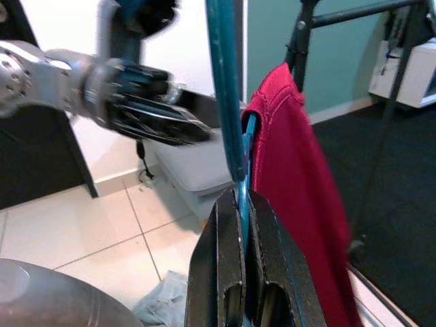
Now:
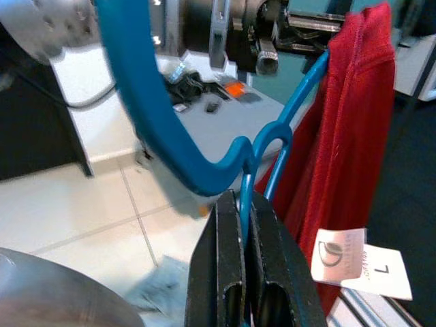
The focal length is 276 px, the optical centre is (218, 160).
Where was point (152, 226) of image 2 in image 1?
[156, 243]
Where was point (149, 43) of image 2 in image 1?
moved
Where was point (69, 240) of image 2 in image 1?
[78, 259]
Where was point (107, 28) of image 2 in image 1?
moved
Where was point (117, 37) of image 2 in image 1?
moved
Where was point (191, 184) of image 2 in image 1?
moved
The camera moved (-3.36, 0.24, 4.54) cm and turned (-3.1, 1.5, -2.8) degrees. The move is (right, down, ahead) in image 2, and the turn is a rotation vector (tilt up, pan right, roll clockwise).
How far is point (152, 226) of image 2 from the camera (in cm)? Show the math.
In image 1: (156, 243)
Lens distortion: small
Without the rotation = (156, 243) rotated by (3.1, -1.5, 2.8) degrees = (146, 224)
Parallax in x = 146 - 152 = -6 px, too small to triangulate
Depth ~ 104.4 cm
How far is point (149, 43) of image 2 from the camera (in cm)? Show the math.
In image 1: it moved, so can't triangulate
Depth ~ 6.9 cm
